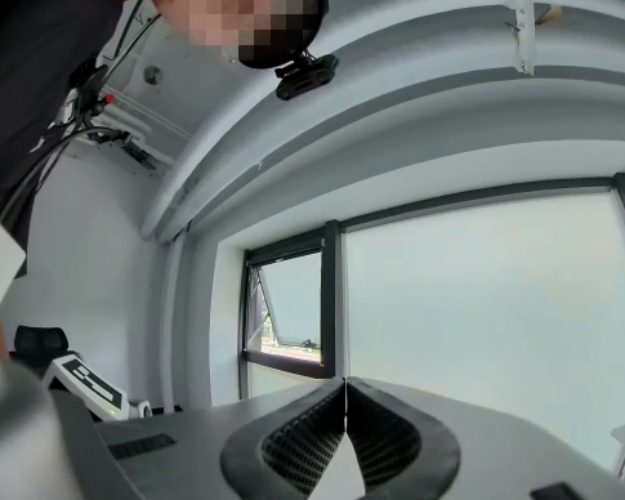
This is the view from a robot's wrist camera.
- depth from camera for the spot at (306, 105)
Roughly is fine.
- 0.71 m
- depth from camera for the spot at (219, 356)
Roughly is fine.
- 1.31 m
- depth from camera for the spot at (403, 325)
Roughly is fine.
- 0.82 m
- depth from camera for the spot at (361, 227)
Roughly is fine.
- 1.12 m
